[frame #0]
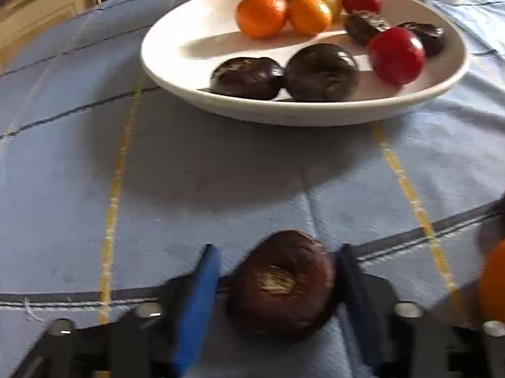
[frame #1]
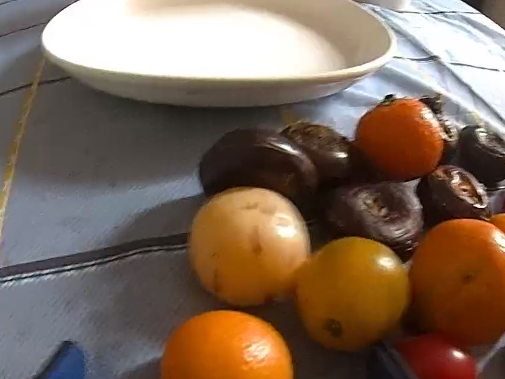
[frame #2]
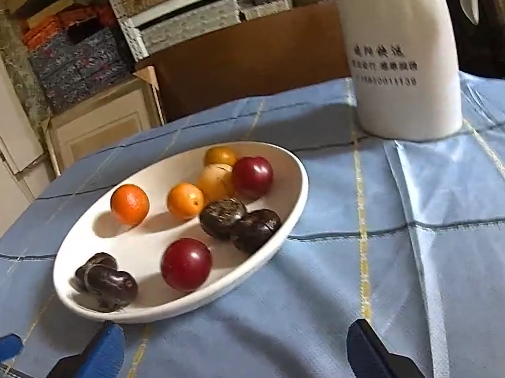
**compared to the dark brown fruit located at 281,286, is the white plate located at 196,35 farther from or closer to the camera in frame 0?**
Farther

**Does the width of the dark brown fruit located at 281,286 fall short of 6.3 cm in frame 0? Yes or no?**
Yes

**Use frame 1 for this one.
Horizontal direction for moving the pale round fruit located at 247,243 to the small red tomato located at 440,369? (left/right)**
Right

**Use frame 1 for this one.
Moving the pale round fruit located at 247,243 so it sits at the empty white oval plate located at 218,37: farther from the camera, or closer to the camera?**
Farther

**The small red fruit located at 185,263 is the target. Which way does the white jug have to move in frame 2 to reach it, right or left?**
Left

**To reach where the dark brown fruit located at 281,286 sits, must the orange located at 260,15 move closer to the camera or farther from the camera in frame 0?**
Closer

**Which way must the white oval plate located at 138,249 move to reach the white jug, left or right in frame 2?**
Right

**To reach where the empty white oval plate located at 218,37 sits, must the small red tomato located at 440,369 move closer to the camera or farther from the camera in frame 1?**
Farther

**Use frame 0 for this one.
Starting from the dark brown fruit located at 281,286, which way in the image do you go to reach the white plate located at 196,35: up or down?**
Up

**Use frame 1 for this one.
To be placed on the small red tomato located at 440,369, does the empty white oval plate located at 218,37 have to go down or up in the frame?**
Down

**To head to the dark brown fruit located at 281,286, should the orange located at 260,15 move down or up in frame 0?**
Down

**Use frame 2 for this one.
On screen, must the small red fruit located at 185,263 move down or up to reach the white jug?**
Up

